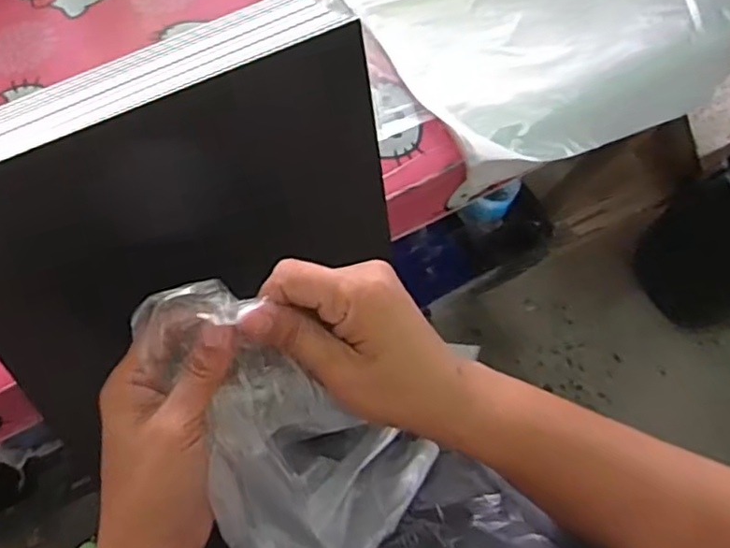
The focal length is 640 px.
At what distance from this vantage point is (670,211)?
134.8 centimetres

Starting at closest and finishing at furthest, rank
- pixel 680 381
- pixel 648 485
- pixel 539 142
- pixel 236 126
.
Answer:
1. pixel 648 485
2. pixel 539 142
3. pixel 236 126
4. pixel 680 381

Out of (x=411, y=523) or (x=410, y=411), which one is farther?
(x=411, y=523)

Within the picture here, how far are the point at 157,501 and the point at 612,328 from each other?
49.38 inches

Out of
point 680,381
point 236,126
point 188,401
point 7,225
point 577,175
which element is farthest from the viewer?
point 680,381

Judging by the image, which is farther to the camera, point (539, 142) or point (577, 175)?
point (577, 175)

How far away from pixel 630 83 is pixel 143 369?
48.6 cm

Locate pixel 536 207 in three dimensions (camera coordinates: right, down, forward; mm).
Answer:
(279, -119, 1124)

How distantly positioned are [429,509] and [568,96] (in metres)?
0.35

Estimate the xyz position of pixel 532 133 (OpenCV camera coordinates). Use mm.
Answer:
(133, -118, 542)

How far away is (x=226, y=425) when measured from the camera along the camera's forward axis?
301mm

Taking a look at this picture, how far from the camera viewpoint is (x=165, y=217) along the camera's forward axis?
30.49 inches

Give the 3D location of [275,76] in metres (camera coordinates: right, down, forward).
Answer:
(-0.107, -0.231, 0.714)

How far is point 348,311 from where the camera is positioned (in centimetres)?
28.7

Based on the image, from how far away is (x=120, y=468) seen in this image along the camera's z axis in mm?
275

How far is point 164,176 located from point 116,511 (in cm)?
55.5

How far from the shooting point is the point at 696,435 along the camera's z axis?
1387 mm

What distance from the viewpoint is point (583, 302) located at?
4.531 feet

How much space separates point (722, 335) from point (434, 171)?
1.10 meters

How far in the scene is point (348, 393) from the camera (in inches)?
11.68

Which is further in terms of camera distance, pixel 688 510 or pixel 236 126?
pixel 236 126

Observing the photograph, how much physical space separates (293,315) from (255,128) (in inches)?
20.03

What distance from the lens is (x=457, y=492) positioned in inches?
17.75
